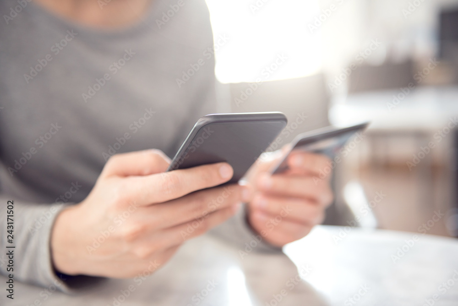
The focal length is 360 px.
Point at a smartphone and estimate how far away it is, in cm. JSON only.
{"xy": [229, 140], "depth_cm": 28.0}
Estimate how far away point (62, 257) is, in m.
0.317
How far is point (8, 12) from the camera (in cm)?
41.9
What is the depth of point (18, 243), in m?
0.320
